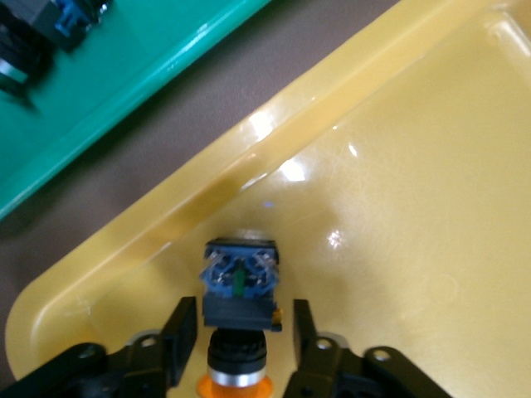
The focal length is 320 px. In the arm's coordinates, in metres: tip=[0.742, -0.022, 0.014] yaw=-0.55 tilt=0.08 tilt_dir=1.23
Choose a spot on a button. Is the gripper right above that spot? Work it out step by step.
Button: pixel (239, 283)
Spot straight below the gripper: (246, 317)
Error right in the image ≈ -0.002 m
Error up in the image ≈ 0.024 m
Image right, in the arm's axes = (cos(yaw), sin(yaw)) = (cos(-0.55), sin(-0.55)) = (0.853, -0.523)
Image up, in the arm's axes = (-sin(yaw), cos(yaw)) = (0.523, 0.853)
Move = error right × image right + error up × image up = -0.002 × (0.853, -0.523) + 0.024 × (0.523, 0.853) = (0.011, 0.022) m
Target = tip + move = (0.742, -0.022) + (0.011, 0.022) = (0.753, 0.000) m
Length of the move = √(0.011² + 0.022²) = 0.025 m
Lined up (within 0.02 m)? 0.025 ≥ 0.02, so no
